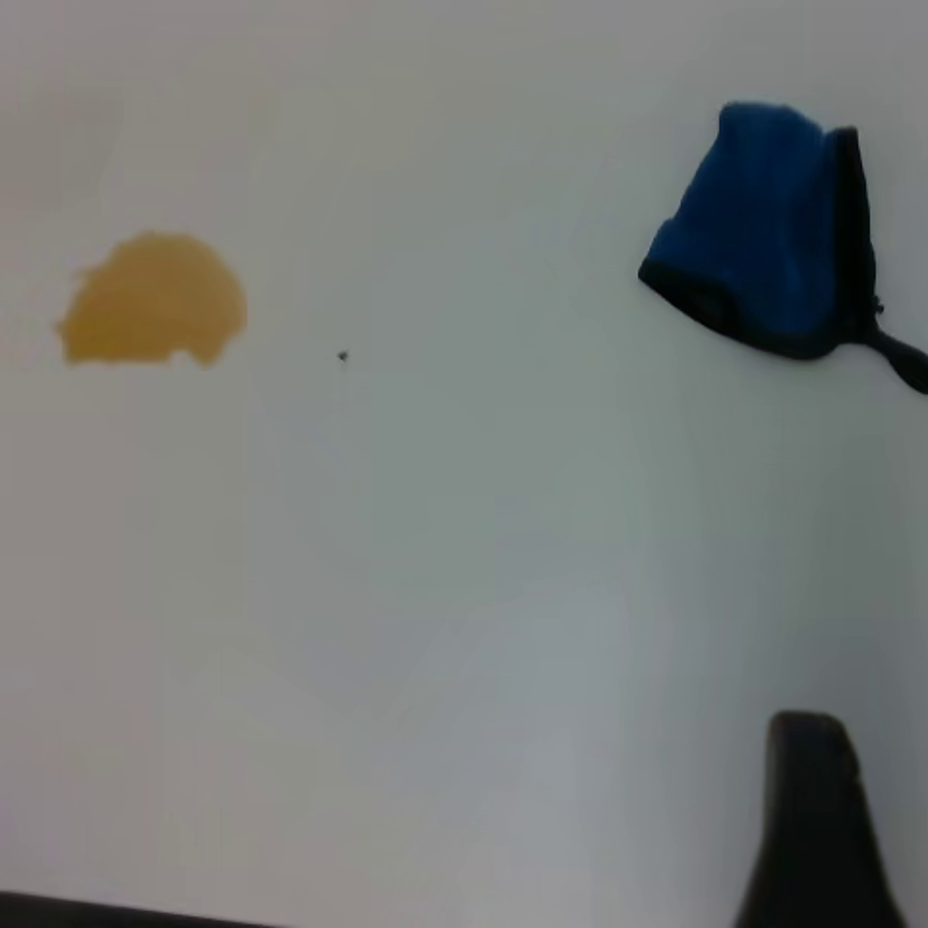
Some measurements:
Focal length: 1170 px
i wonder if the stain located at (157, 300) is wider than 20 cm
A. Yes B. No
B
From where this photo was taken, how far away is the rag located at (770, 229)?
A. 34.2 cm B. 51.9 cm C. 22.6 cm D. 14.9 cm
B
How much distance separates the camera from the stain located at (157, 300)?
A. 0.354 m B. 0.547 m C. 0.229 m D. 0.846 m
B
